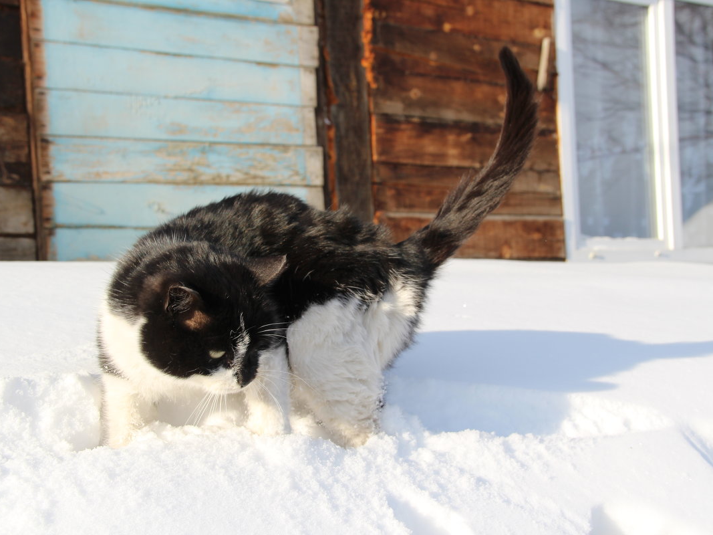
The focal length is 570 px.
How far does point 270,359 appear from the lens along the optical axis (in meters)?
1.52

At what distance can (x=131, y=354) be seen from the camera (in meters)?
1.46

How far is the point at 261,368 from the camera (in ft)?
4.94

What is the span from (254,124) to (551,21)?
9.48 feet

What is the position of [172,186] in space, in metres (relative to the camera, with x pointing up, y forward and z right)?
(0.56, 3.97, -1.27)

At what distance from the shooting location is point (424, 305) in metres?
1.88

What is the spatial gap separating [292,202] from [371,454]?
2.90ft

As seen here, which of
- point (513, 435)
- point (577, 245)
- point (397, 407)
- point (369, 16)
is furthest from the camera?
point (577, 245)

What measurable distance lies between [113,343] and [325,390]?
571 mm

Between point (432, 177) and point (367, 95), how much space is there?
835 millimetres

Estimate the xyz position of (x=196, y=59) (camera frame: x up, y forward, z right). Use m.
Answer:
(1.46, 4.03, -1.13)

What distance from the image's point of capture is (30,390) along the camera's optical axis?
146cm

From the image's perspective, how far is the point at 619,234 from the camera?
5.52 m

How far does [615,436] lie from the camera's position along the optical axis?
58.0 inches

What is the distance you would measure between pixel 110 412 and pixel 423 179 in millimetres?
3534

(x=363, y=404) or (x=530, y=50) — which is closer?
(x=363, y=404)

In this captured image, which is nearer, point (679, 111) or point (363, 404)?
point (363, 404)

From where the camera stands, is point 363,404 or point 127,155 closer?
point 363,404

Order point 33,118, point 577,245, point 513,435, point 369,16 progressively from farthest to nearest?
1. point 577,245
2. point 369,16
3. point 33,118
4. point 513,435

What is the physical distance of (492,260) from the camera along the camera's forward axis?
4.54 m

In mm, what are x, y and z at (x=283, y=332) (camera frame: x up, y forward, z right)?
(-180, 1602, -204)

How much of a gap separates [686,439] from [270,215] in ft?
4.33

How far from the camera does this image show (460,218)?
6.45ft
